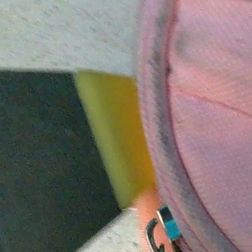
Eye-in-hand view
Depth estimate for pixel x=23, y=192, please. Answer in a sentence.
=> As far as I can tell, pixel x=23, y=192 is 0.08m from the camera.
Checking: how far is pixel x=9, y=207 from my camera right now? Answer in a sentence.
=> The distance from the camera to pixel x=9, y=207 is 0.08m.
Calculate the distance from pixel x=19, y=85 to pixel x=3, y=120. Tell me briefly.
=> Straight-line distance, pixel x=19, y=85 to pixel x=3, y=120: 0.01m.
